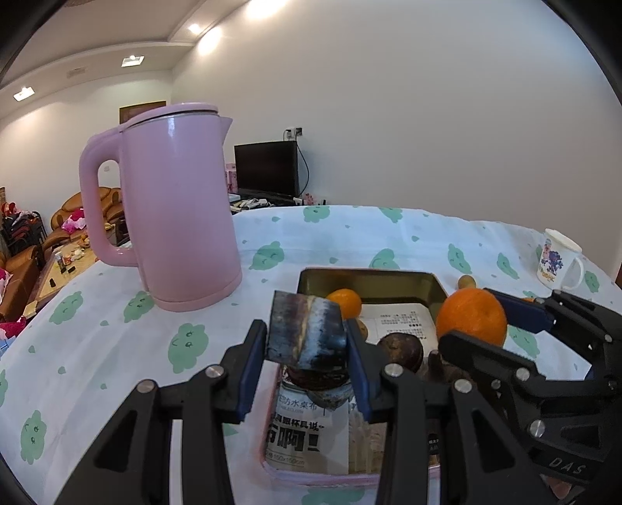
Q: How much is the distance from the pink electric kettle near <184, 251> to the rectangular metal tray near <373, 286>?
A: ~20.7 cm
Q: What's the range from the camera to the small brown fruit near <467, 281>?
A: ~26.8 cm
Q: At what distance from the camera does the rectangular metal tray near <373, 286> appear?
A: ~25.1 cm
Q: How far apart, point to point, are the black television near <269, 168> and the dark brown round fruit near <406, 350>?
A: ~186.0 cm
